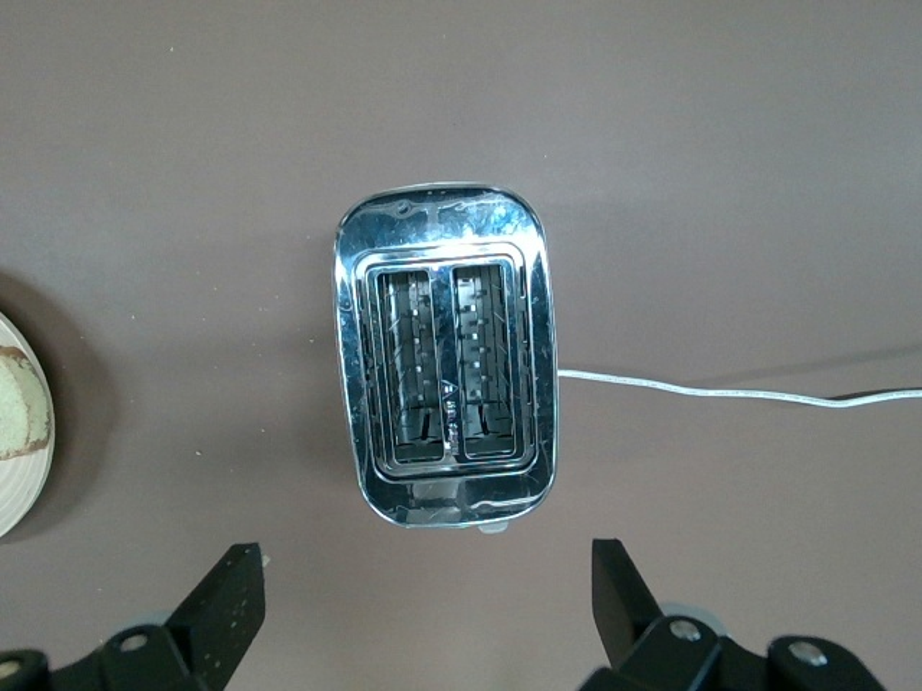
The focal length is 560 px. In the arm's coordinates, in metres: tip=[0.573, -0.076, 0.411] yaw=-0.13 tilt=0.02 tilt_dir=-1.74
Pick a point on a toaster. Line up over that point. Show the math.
Toaster: at (444, 362)
Where the gripper would land: (446, 385)
Offset right in the image: about -0.001 m
Offset up in the image: about 0.017 m
Image right, in the arm's axes = (cos(yaw), sin(yaw)) = (cos(-0.13), sin(-0.13)) = (0.992, -0.130)
Image up, in the arm's axes = (-sin(yaw), cos(yaw)) = (0.130, 0.992)
Move = offset right * image right + offset up * image up = -0.001 * (0.992, -0.130) + 0.017 * (0.130, 0.992) = (0.001, 0.017) m
Goal = tip + move = (0.573, -0.076) + (0.001, 0.017) = (0.574, -0.059) m
Length of the move = sqrt(0.001^2 + 0.017^2) = 0.017 m
Lined up before the move (within 0.02 m)? 0.017 < 0.02, so yes
